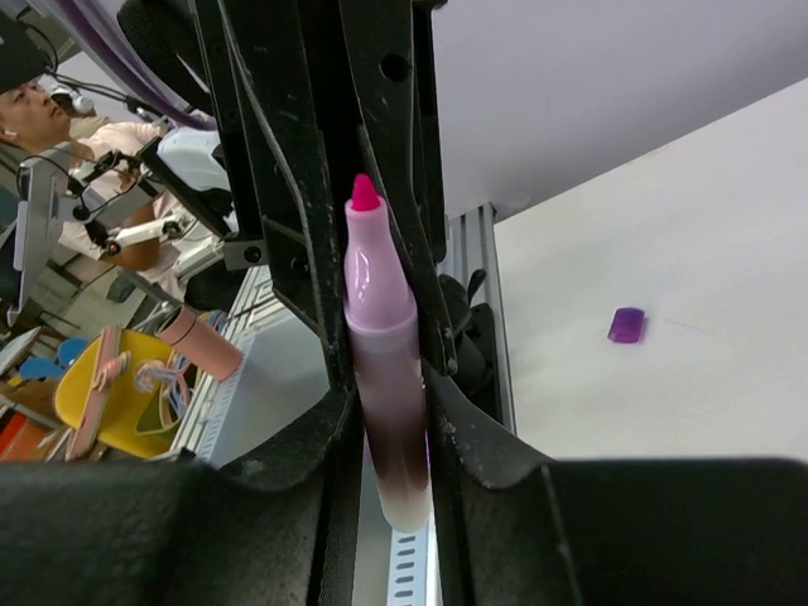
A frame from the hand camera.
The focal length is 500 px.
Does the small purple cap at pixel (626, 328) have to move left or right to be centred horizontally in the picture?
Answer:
left
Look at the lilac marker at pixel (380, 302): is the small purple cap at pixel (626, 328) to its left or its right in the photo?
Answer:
right
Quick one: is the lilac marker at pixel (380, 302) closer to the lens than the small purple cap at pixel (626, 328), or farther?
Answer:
closer
